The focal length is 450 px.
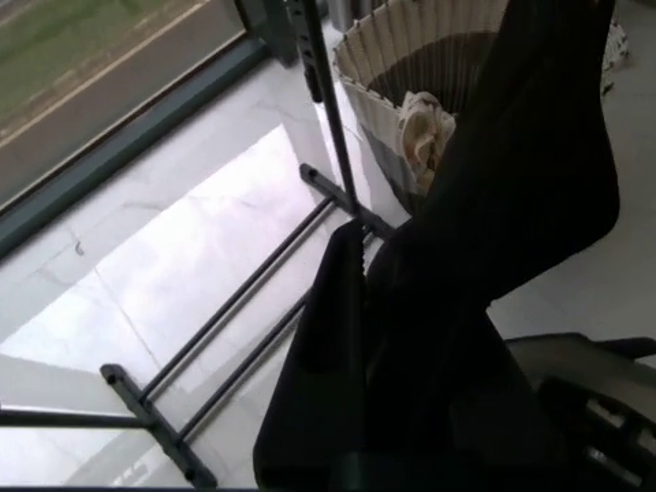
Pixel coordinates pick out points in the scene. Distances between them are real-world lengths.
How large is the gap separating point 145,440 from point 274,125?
3.024ft

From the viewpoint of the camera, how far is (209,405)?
40.85 inches

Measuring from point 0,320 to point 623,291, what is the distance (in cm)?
161.1

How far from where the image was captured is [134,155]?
1.377 meters

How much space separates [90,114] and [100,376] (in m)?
0.740

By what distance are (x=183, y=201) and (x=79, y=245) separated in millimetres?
319

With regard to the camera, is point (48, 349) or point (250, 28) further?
point (250, 28)

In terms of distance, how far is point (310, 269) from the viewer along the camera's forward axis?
115.8 centimetres

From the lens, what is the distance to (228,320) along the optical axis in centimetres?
113.9

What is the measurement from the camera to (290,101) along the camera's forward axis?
4.568ft

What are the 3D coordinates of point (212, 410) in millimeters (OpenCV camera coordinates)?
(-273, 389, 1056)

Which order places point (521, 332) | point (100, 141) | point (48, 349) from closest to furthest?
point (521, 332), point (48, 349), point (100, 141)

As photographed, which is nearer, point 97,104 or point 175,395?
point 175,395

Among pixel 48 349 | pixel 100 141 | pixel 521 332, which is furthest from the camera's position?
pixel 100 141

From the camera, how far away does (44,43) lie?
111.3 centimetres

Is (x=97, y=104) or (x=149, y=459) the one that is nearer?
(x=149, y=459)

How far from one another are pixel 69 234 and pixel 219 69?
67.4 cm

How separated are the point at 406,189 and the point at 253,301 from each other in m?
0.480

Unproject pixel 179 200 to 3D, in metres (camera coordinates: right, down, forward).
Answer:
(-0.431, -0.132, 1.304)

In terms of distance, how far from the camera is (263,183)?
4.222 ft

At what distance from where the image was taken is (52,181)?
1.332 meters

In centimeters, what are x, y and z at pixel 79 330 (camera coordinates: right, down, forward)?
(-65.5, 22.2, 118.8)

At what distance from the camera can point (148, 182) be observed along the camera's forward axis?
134.3cm
